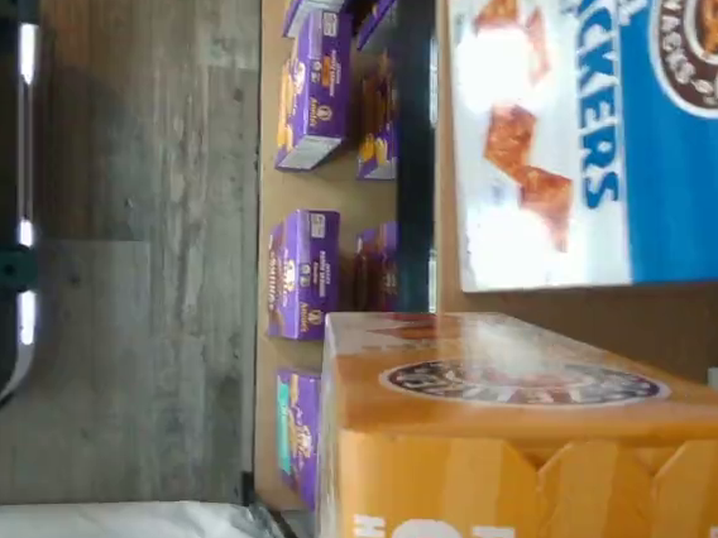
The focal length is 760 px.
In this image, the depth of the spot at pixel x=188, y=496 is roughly 1.023 m.
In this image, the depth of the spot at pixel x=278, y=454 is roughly 0.962 m.
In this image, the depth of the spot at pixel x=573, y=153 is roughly 0.266 m.
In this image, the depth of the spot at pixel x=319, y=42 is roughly 0.830 m.
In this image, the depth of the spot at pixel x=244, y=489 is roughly 1.031 m.
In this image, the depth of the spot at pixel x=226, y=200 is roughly 1.062 m.
